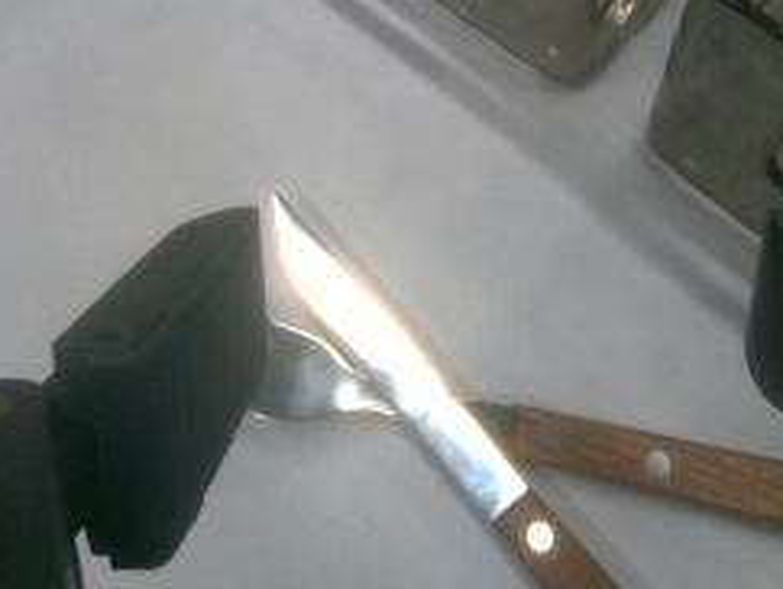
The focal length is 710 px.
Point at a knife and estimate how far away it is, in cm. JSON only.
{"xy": [370, 328], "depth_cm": 19.9}
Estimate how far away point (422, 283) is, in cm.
20.6
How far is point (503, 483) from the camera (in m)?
0.180
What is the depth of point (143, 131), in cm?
23.7
